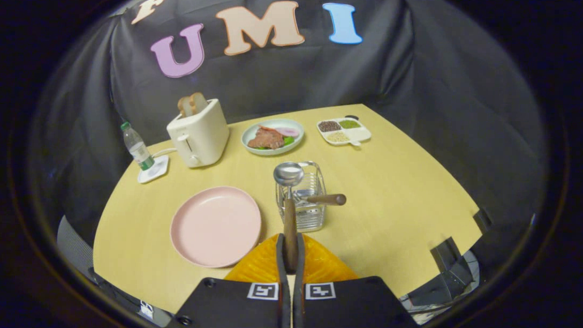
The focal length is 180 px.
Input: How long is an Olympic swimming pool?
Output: An Olympic swimming pool is 50 metres long.
Input: Give the depth of the cream toaster at pixel (199, 133) relative to the camera.
Output: About 42.4 centimeters.
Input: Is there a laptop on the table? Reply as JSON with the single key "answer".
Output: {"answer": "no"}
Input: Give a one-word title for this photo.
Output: Mealtime
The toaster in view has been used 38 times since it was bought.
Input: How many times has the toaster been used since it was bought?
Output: 38 times
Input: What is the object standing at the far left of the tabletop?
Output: A plastic bottle
